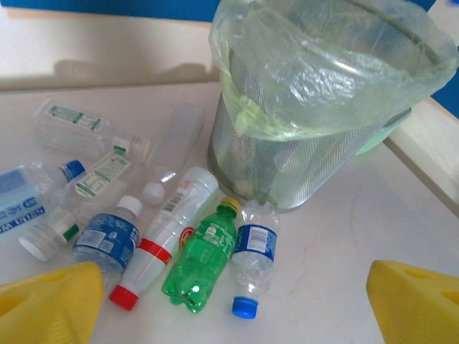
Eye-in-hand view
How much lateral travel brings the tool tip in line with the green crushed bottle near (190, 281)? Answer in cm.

Probably 4.8 cm left.

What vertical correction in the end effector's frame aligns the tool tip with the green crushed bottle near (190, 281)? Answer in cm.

Move the gripper 18.0 cm down.

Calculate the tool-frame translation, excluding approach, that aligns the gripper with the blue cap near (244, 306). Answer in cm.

It's 1.5 cm right and 22.0 cm down.

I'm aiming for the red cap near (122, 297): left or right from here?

Hmm, left.

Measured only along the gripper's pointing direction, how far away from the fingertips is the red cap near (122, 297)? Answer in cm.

It's 15.0 cm.

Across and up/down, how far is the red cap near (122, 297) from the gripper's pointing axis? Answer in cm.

It's 12.2 cm left and 18.9 cm down in the gripper's frame.

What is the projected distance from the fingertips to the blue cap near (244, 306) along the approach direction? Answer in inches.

6.5 in forward.

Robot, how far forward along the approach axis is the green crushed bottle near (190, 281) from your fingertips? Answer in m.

0.165 m forward.

